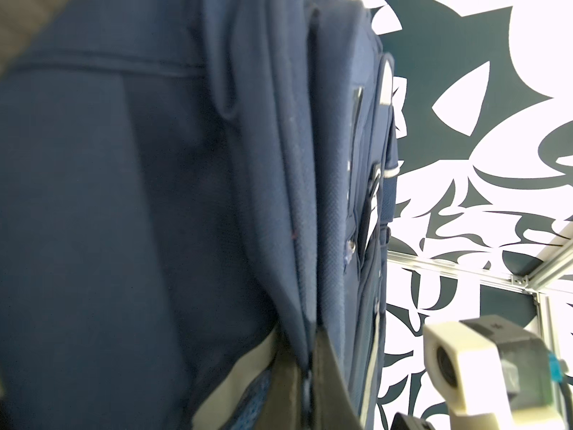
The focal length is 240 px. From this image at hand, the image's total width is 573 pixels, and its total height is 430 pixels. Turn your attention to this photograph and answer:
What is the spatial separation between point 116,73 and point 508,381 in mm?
164

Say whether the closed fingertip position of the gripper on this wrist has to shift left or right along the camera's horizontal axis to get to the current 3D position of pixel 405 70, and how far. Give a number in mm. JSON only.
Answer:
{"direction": "right", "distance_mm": 162}

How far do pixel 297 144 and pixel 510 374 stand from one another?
12.0 cm

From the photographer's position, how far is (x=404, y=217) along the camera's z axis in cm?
63.5

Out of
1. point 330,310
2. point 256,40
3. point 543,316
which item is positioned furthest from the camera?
point 543,316

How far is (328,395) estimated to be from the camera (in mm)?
63

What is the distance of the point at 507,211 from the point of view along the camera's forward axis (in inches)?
19.03

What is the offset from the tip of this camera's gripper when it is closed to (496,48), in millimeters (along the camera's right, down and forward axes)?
(246, -234, 171)

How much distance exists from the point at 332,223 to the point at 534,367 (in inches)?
3.94

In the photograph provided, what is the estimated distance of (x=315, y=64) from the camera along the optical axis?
0.212 ft

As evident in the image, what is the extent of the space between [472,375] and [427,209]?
552mm

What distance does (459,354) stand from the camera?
0.103m

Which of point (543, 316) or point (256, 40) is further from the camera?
point (543, 316)

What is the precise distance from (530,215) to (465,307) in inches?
14.26

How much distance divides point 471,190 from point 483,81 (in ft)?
0.788

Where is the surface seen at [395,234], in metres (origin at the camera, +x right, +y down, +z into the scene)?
(0.342, 0.057, 0.730)

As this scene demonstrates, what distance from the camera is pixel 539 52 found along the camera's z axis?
0.256m

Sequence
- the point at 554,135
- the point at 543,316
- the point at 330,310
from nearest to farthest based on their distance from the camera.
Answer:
1. the point at 330,310
2. the point at 554,135
3. the point at 543,316

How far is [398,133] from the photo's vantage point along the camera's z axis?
1.365 feet

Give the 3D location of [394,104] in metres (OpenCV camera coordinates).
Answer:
(0.175, -0.167, 0.372)

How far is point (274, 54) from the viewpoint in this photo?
0.057m

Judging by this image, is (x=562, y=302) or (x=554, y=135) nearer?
(x=554, y=135)

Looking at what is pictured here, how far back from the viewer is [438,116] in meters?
0.364

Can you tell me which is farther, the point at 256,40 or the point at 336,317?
the point at 336,317

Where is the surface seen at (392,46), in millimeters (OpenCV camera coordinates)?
(141, -210, 305)

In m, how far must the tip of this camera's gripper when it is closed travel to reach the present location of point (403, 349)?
0.802

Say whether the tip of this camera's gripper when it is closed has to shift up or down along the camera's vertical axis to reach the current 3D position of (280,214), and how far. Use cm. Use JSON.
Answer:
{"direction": "up", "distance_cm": 4.8}
